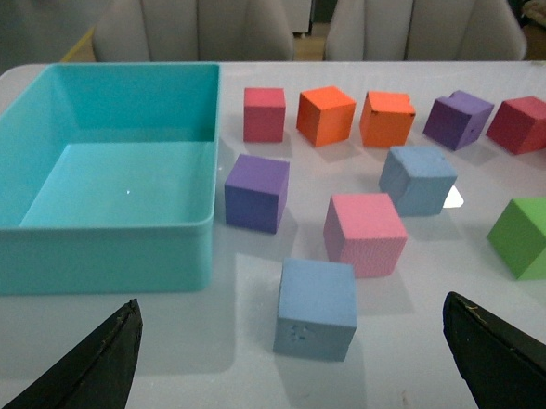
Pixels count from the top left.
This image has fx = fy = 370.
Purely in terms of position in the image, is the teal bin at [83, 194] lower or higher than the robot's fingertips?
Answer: Higher.
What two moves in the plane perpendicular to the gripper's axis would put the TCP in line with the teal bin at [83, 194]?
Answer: Left: 21.8 cm / down: 13.7 cm.
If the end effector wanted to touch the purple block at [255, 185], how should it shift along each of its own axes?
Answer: Left: 0.1 cm / down: 9.3 cm / forward: 27.2 cm.
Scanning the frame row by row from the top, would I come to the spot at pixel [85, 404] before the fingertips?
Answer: No.
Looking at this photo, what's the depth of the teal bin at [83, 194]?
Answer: 46.7 cm.
